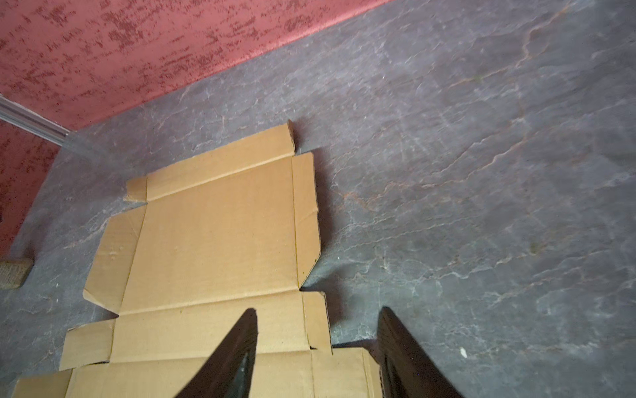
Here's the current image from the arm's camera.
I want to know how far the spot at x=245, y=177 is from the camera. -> about 0.322 metres
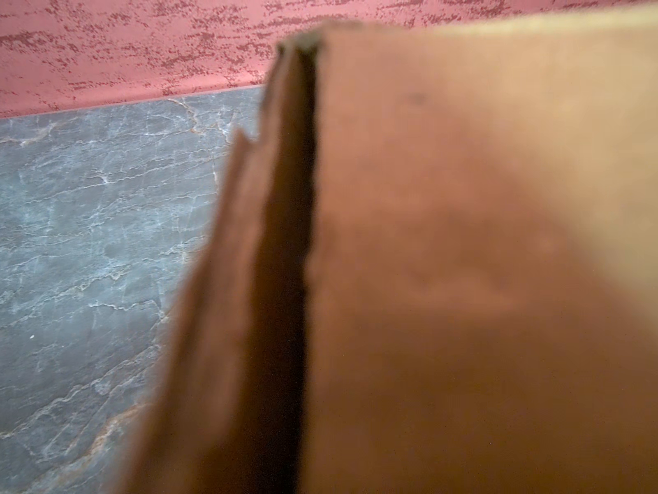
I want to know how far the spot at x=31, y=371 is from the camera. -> about 0.199 metres
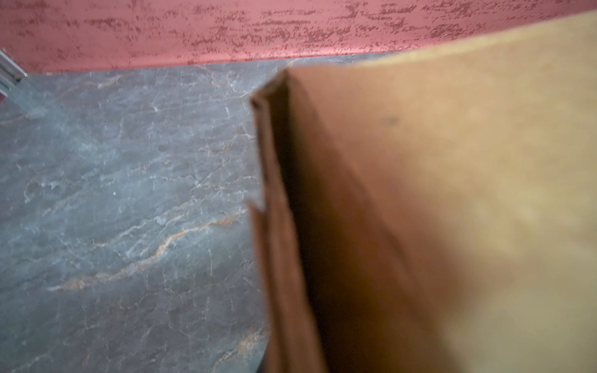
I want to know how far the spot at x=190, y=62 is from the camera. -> about 0.368 metres
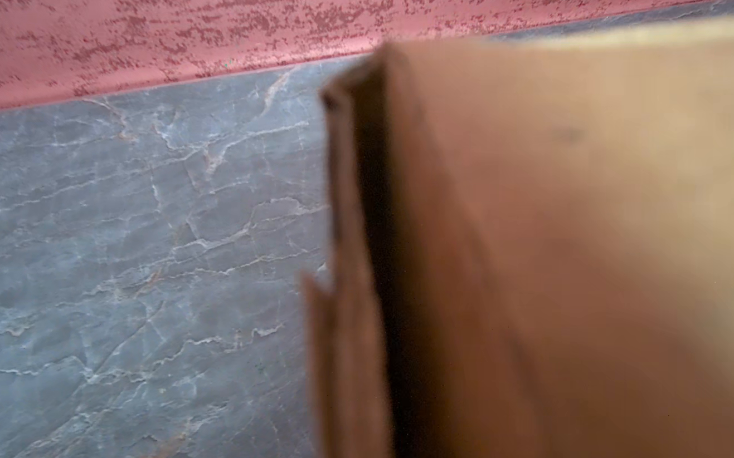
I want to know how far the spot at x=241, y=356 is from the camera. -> about 0.192 metres
